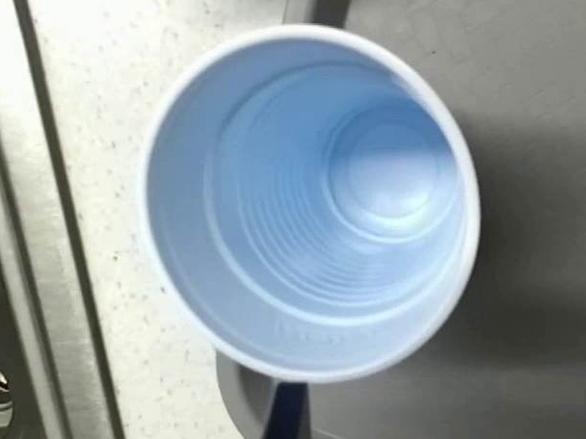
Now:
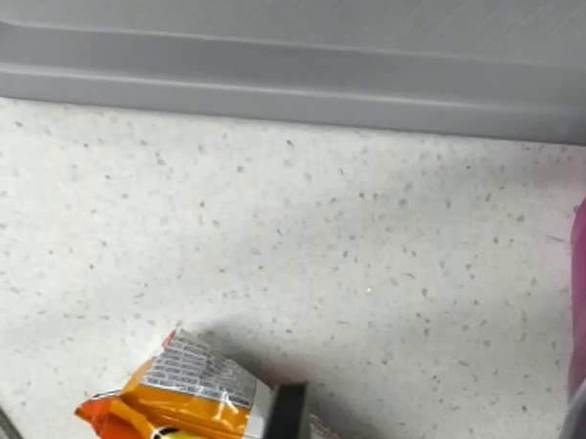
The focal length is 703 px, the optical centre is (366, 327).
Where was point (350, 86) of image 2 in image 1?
out of view
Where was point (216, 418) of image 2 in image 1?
out of view
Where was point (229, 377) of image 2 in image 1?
out of view
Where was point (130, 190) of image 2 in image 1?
out of view
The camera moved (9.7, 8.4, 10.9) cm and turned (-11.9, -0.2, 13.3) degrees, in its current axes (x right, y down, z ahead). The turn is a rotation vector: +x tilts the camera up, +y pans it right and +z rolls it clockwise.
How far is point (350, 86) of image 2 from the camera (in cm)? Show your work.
In image 1: out of view, so can't triangulate
Depth ~ 22.1 cm
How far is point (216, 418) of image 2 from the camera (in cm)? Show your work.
In image 1: out of view, so can't triangulate
Depth ~ 25.2 cm
